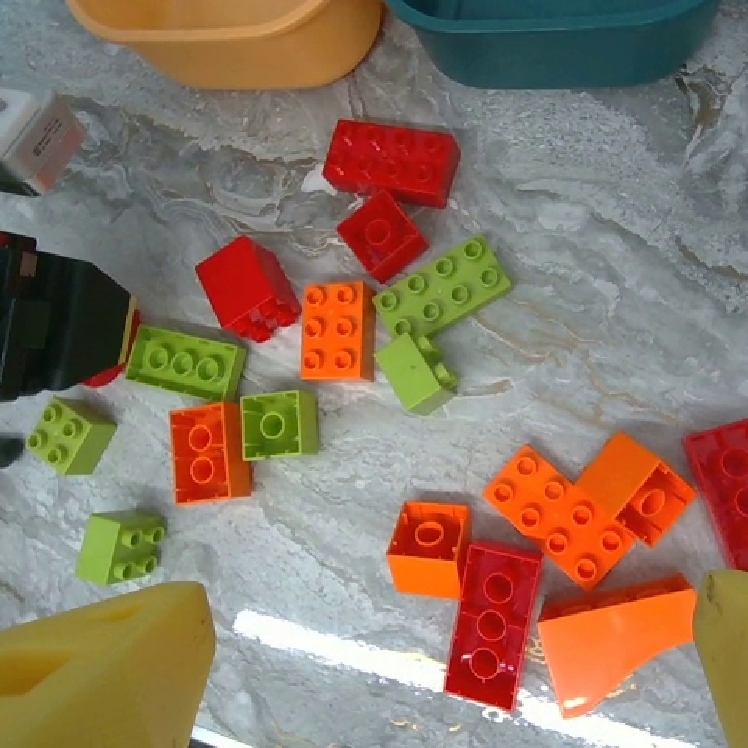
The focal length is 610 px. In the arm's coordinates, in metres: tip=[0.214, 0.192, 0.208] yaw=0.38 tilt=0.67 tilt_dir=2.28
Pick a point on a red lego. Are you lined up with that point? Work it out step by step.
Red lego: pixel (733, 458)
Where the gripper would land if lowered straight down: (555, 526)
Offset right in the picture ≈ 0.074 m
Offset up in the picture ≈ 0.026 m
Picture right, in the arm's axes = (cos(yaw), sin(yaw)) = (cos(0.38), sin(0.38)) = (0.929, 0.371)
Picture up, in the arm's axes = (-sin(yaw), cos(yaw)) = (-0.371, 0.929)
Move = offset right · picture right + offset up · picture up = 0.074 · (0.929, 0.371) + 0.026 · (-0.371, 0.929) = (0.059, 0.052) m
New position = tip + move = (0.214, 0.192) + (0.059, 0.052) = (0.273, 0.244) m
Distance to move = √(0.059² + 0.052²) = 0.079 m
Lined up (within 0.02 m)? 0.079 ≥ 0.02, so no
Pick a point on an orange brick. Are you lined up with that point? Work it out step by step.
Orange brick: pixel (338, 318)
Where the gripper would land if lowered straight down: (555, 526)
Offset right in the picture ≈ -0.098 m
Offset up in the picture ≈ 0.099 m
Picture right, in the arm's axes = (cos(yaw), sin(yaw)) = (cos(0.38), sin(0.38)) = (0.929, 0.371)
Picture up, in the arm's axes = (-sin(yaw), cos(yaw)) = (-0.371, 0.929)
Move = offset right · picture right + offset up · picture up = -0.098 · (0.929, 0.371) + 0.099 · (-0.371, 0.929) = (-0.128, 0.056) m
New position = tip + move = (0.214, 0.192) + (-0.128, 0.056) = (0.086, 0.248) m
Distance to move = √((-0.128)² + 0.056²) = 0.140 m
Lined up (within 0.02 m)? 0.140 ≥ 0.02, so no
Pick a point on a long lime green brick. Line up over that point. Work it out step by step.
Long lime green brick: pixel (466, 279)
Where the gripper would land if lowered straight down: (555, 526)
Offset right in the picture ≈ -0.035 m
Offset up in the picture ≈ 0.116 m
Picture right, in the arm's axes = (cos(yaw), sin(yaw)) = (cos(0.38), sin(0.38)) = (0.929, 0.371)
Picture up, in the arm's axes = (-sin(yaw), cos(yaw)) = (-0.371, 0.929)
Move = offset right · picture right + offset up · picture up = -0.035 · (0.929, 0.371) + 0.116 · (-0.371, 0.929) = (-0.076, 0.095) m
New position = tip + move = (0.214, 0.192) + (-0.076, 0.095) = (0.138, 0.287) m
Distance to move = √((-0.076)² + 0.095²) = 0.122 m
Lined up before the move (within 0.02 m)? 0.122 ≥ 0.02, so no
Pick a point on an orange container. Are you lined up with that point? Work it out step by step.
Orange container: pixel (206, 42)
Where the gripper would land if lowered straight down: (555, 526)
Offset right in the picture ≈ -0.146 m
Offset up in the picture ≈ 0.227 m
Picture right, in the arm's axes = (cos(yaw), sin(yaw)) = (cos(0.38), sin(0.38)) = (0.929, 0.371)
Picture up, in the arm's axes = (-sin(yaw), cos(yaw)) = (-0.371, 0.929)
Move = offset right · picture right + offset up · picture up = -0.146 · (0.929, 0.371) + 0.227 · (-0.371, 0.929) = (-0.220, 0.157) m
New position = tip + move = (0.214, 0.192) + (-0.220, 0.157) = (-0.006, 0.349) m
Distance to move = √((-0.220)² + 0.157²) = 0.270 m
Lined up (within 0.02 m)? 0.270 ≥ 0.02, so no
